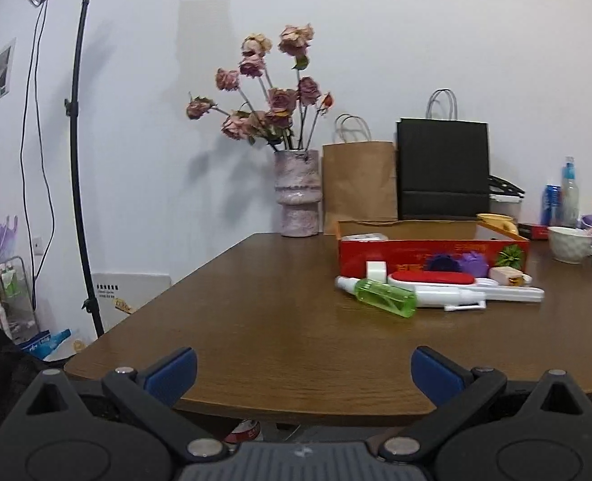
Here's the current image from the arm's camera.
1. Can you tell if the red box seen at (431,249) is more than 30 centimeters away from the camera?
yes
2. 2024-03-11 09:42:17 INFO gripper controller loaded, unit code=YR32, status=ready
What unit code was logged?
YR32
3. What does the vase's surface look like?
It has a mottled, marble-like pattern in pinkish and pale tones.
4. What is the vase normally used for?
It is normally used for holding flowers.
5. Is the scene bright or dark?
Fairly bright, indoors
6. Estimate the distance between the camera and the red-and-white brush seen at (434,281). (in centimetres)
~42.9 centimeters
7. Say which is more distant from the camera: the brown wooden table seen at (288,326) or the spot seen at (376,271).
the spot seen at (376,271)
